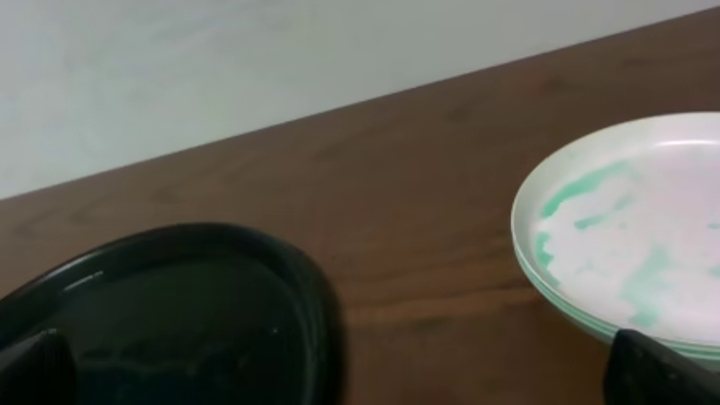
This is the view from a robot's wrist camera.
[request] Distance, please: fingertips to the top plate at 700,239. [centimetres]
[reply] approximately 27.7 centimetres
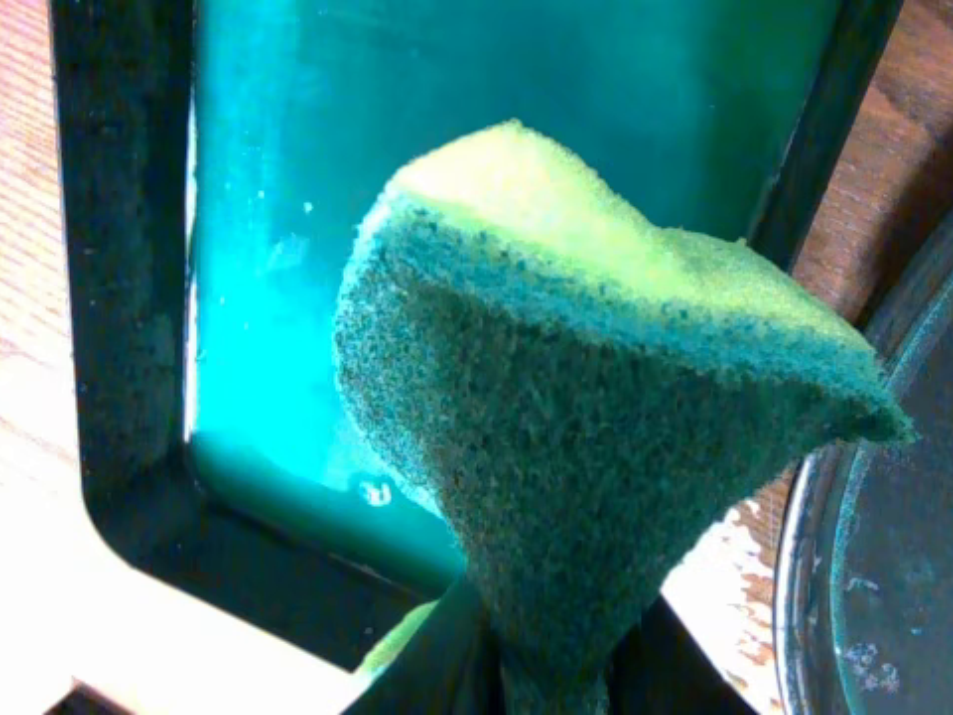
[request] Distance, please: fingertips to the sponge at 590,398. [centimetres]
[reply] approximately 4.6 centimetres
